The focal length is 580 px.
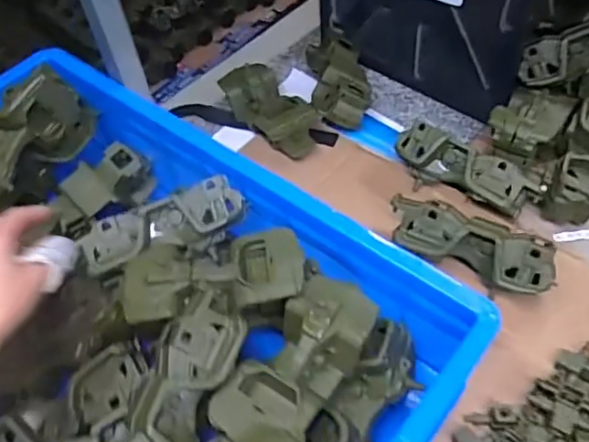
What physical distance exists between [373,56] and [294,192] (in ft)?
1.350

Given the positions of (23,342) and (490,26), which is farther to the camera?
(490,26)

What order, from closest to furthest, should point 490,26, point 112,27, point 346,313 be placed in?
point 346,313 < point 112,27 < point 490,26

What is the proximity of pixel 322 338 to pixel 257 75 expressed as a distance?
0.458 m

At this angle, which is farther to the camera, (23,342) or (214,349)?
(23,342)

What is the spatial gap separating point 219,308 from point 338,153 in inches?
13.17

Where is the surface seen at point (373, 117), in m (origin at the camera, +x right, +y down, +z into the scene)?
(0.114, -0.149, 0.828)

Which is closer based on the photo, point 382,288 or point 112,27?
point 382,288

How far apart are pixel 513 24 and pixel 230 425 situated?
56.6 centimetres

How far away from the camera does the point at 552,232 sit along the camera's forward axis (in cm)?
71.5

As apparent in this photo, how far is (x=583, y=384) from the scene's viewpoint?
56.6 centimetres

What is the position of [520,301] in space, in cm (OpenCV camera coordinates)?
(25.3, 9.1, 64.4)

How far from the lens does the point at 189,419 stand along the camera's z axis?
482mm

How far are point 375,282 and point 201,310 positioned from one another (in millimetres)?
180

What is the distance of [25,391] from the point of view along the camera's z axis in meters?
0.565

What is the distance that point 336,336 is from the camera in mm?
502

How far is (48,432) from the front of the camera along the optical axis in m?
0.540

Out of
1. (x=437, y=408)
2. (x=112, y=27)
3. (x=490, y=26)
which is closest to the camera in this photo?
(x=437, y=408)

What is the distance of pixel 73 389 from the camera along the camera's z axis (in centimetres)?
53.1

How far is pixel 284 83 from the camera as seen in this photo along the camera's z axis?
0.904m

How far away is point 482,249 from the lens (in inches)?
24.74

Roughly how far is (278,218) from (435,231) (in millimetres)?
178

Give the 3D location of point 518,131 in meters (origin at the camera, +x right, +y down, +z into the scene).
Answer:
(0.264, -0.106, 0.680)
